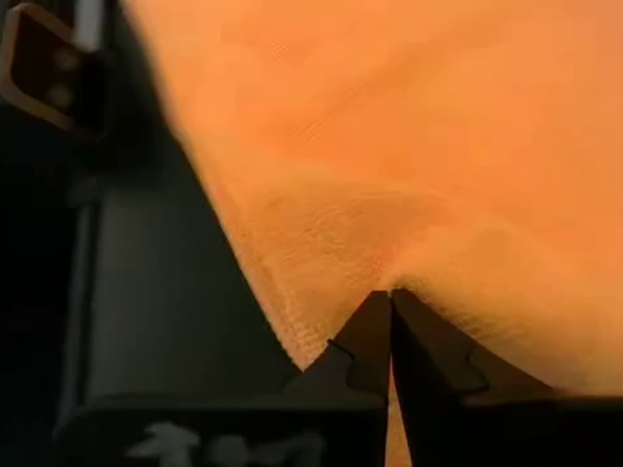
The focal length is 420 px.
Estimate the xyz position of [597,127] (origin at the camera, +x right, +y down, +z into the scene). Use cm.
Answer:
(8.5, -3.1, 11.7)

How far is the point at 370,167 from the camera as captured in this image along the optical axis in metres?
0.139

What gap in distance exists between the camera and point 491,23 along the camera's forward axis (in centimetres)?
13.8

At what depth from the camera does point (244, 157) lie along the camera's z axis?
157 millimetres

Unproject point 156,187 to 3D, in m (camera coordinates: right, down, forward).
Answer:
(-0.064, -0.019, 0.180)

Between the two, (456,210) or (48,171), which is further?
(48,171)

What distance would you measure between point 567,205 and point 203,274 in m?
0.124

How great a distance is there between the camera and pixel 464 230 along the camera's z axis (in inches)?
4.72

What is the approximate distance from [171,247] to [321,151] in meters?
0.070

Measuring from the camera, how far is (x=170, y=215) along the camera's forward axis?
17.3 centimetres

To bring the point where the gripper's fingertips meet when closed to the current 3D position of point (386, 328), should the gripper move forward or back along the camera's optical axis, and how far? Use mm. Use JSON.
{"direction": "back", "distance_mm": 28}

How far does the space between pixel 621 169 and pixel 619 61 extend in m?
0.035

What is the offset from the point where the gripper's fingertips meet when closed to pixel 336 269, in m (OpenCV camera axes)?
(-0.012, -0.008, 0.019)

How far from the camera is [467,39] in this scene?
0.140 metres

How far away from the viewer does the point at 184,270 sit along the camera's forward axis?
0.536ft

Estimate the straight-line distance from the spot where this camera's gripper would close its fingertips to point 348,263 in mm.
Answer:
23

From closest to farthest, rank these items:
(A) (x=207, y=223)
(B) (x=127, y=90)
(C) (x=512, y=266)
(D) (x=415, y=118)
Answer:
(C) (x=512, y=266)
(D) (x=415, y=118)
(A) (x=207, y=223)
(B) (x=127, y=90)

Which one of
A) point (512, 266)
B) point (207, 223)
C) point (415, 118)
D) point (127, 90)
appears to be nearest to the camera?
point (512, 266)

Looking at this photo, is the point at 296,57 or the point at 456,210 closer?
the point at 456,210

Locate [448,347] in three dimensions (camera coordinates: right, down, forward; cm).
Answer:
(2.3, 1.9, 7.0)

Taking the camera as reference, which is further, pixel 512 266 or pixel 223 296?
pixel 223 296

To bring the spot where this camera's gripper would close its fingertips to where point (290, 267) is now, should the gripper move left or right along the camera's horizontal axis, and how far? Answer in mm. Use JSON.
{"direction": "left", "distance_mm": 26}

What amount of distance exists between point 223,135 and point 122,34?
0.099 m

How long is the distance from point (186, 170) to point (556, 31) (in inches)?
5.64

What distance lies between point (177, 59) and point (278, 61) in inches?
2.06

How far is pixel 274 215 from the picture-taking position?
141mm

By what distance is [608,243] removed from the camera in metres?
0.108
